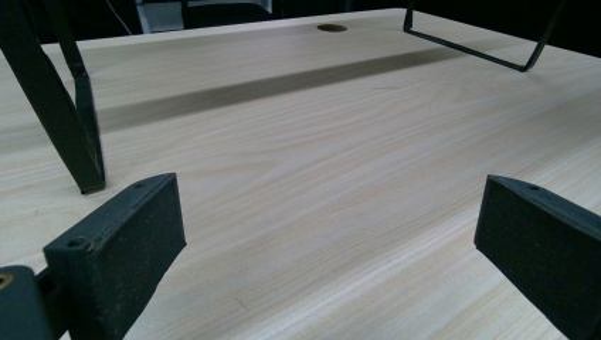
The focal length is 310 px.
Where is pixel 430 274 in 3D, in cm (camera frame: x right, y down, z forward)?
(6.2, 5.0, 14.7)

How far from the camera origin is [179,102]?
0.276 metres

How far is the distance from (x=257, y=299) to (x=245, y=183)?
0.078 m

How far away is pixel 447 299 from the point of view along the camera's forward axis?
0.136m

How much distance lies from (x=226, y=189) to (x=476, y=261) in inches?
5.61

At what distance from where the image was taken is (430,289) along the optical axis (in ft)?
0.459

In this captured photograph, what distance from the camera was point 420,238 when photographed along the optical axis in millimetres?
163

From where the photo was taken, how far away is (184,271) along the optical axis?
14.3cm

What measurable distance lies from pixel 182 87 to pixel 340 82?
161 mm

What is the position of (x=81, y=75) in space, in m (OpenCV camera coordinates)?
(-0.220, -0.095, 0.306)

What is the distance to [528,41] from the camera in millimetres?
481

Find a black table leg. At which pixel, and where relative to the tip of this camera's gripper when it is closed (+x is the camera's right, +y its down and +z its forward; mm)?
(61, 106), offset (-123, -38, 32)

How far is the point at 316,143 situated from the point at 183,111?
0.121m

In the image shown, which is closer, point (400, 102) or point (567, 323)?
point (567, 323)

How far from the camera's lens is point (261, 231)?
0.164 meters

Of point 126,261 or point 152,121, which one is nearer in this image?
point 126,261

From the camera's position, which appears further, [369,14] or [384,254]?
[369,14]

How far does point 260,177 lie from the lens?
19.8 centimetres
